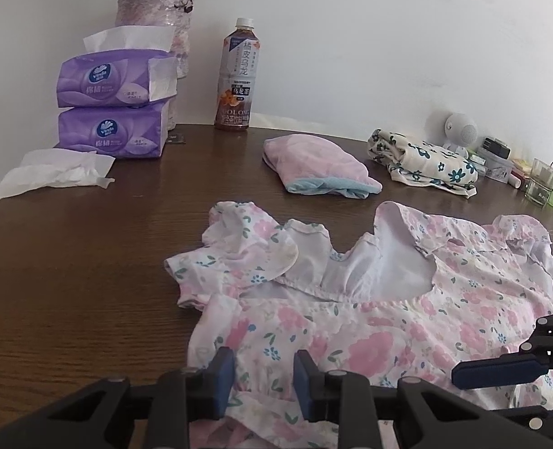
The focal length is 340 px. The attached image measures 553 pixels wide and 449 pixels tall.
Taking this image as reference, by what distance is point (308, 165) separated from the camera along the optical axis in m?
0.385

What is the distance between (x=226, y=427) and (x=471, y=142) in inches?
31.96

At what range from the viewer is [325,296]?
21.7 cm

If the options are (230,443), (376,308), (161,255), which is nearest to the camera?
(230,443)

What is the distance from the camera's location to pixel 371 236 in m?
0.249

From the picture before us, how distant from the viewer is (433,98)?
70.4 cm

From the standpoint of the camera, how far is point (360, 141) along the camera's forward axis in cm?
69.3

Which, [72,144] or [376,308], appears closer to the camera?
[376,308]

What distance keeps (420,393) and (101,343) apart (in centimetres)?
16.2

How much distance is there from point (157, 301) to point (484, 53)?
907 mm

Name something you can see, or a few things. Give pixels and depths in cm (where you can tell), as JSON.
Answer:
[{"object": "loose tissue", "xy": [55, 172], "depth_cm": 32.1}, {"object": "dark wooden table", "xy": [60, 290], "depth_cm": 18.8}, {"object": "vase", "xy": [155, 23]}, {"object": "tea bottle", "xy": [237, 77], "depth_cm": 54.0}, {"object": "pink floral dress", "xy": [378, 312], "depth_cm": 21.1}, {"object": "folded pink garment", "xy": [319, 167], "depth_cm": 38.3}]

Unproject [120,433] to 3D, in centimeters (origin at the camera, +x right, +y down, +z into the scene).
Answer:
(-3.9, 5.1, 6.5)

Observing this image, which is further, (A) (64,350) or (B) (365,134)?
(B) (365,134)

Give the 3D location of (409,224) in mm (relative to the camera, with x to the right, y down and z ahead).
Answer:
(130, -3, 313)

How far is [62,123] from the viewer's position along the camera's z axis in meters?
0.348

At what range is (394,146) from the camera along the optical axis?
1.657 feet

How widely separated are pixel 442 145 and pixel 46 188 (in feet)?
2.728

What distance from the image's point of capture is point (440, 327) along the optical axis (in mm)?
212
